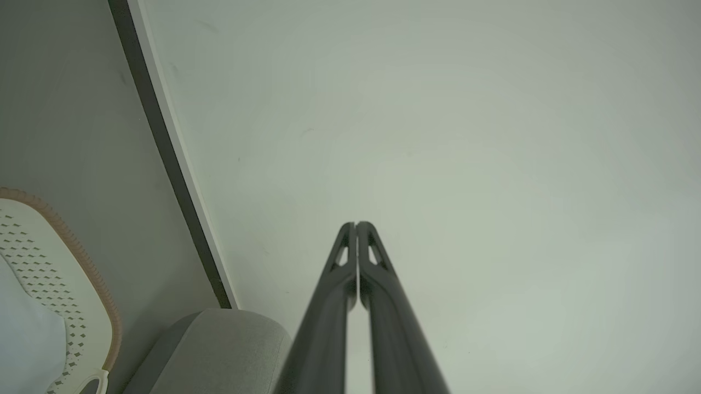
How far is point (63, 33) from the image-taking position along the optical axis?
33.8 cm
